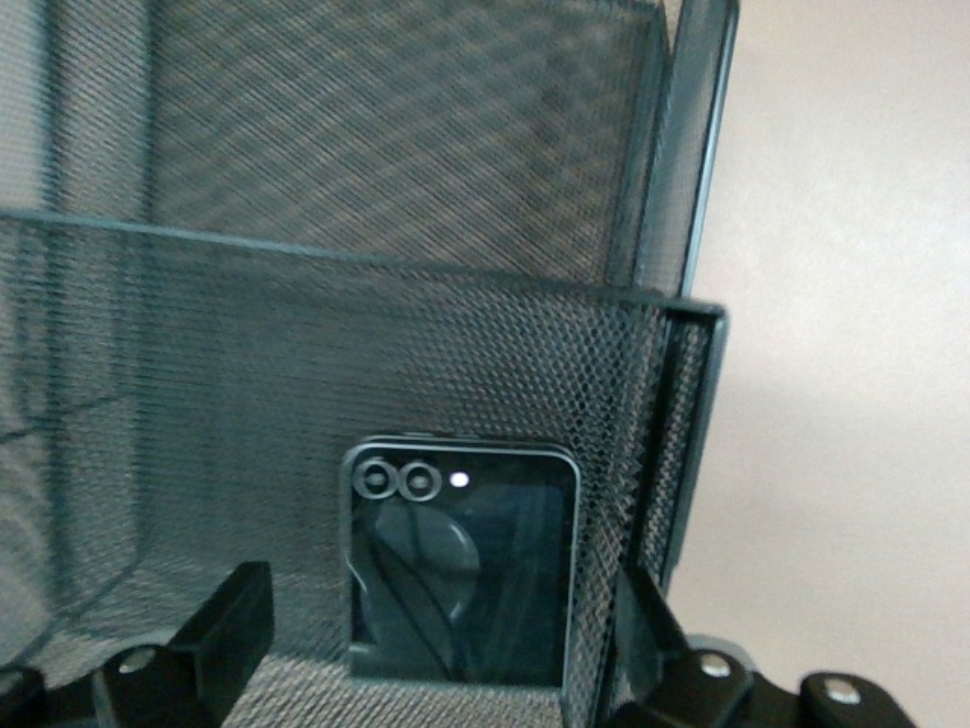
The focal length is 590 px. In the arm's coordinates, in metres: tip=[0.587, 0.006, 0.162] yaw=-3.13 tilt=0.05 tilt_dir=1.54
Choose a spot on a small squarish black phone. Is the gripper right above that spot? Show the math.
Small squarish black phone: at (463, 564)
Spot straight below the gripper: (454, 542)
Error right in the image ≈ 0.003 m
Error up in the image ≈ -0.008 m
Image right, in the arm's axes = (cos(yaw), sin(yaw)) = (cos(-3.13), sin(-3.13)) = (-1.000, -0.012)
Image up, in the arm's axes = (-sin(yaw), cos(yaw)) = (0.012, -1.000)
Move = error right × image right + error up × image up = 0.003 × (-1.000, -0.012) + (-0.008) × (0.012, -1.000) = (-0.003, 0.008) m
New position = tip + move = (0.587, 0.006) + (-0.003, 0.008) = (0.584, 0.014) m
Distance to move = √((-0.003)² + 0.008²) = 0.009 m
Lined up (within 0.02 m)? 0.009 < 0.02, so yes
